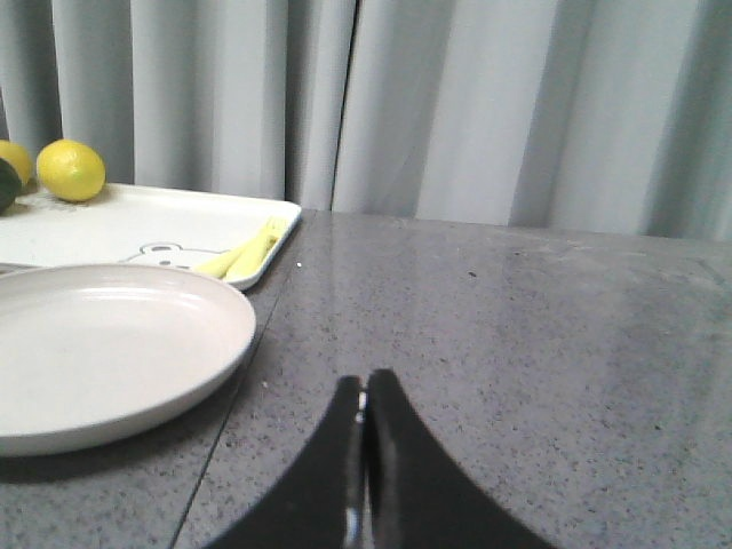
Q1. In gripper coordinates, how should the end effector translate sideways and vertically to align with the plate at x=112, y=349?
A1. 0.16 meters to the left, then 0.10 meters down

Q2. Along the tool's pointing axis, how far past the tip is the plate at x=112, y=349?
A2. approx. 0.21 meters

